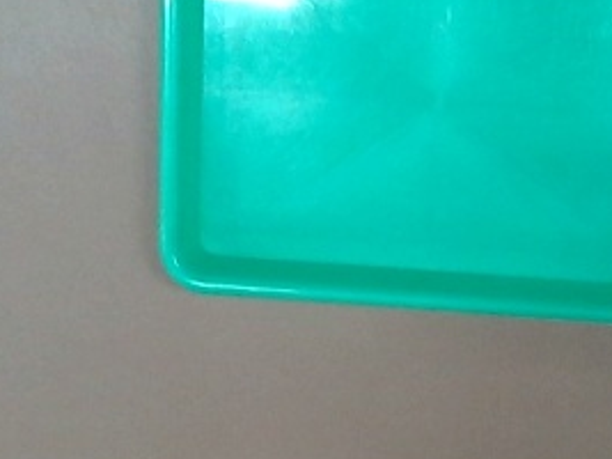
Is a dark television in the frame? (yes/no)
no

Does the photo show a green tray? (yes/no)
yes

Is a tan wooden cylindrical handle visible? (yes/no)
no

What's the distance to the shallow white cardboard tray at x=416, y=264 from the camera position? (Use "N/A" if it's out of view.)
N/A

